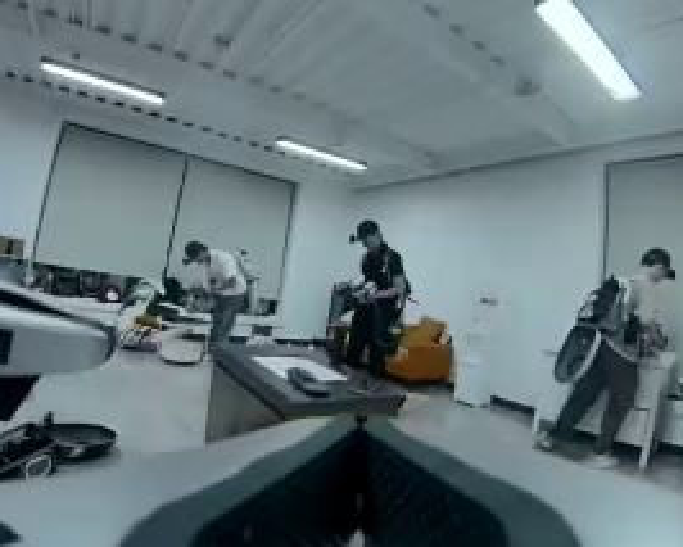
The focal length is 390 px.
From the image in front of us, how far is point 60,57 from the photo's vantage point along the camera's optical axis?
306.3 cm

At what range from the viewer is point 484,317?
371.4 centimetres

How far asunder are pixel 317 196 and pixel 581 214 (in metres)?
3.576

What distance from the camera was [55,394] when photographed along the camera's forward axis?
8.004 ft

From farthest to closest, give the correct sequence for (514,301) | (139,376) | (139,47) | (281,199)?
1. (281,199)
2. (514,301)
3. (139,376)
4. (139,47)

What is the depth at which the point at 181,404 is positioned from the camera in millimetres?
2838

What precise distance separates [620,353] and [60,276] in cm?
578.5

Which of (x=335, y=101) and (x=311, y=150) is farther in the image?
(x=311, y=150)

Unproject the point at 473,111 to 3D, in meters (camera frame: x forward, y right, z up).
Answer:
(3.296, 1.229, 1.502)

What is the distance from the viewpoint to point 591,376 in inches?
96.58

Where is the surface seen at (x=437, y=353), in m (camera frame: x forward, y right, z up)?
(4.186, 1.051, -0.890)

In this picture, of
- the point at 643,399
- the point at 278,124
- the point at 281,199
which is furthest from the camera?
the point at 281,199

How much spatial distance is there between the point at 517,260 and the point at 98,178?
5.094 meters

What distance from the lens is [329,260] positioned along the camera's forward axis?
572.7cm

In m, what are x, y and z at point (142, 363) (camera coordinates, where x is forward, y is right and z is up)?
(3.662, -1.973, -0.914)

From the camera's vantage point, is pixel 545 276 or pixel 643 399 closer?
pixel 643 399

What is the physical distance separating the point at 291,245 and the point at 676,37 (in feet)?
15.859

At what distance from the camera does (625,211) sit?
9.637ft

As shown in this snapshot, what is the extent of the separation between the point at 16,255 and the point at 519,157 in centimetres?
572.1

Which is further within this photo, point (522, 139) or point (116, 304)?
point (116, 304)

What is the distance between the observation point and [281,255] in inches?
225.37

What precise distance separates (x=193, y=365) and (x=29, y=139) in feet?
11.284

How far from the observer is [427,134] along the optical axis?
402.3 centimetres
